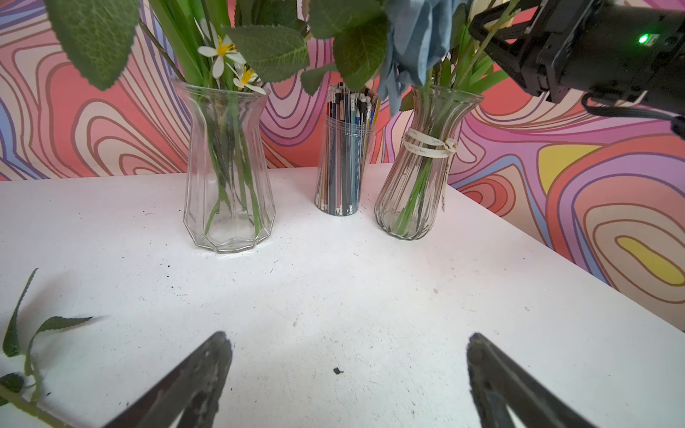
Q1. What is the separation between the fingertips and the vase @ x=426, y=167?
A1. 29.7 cm from the fingertips.

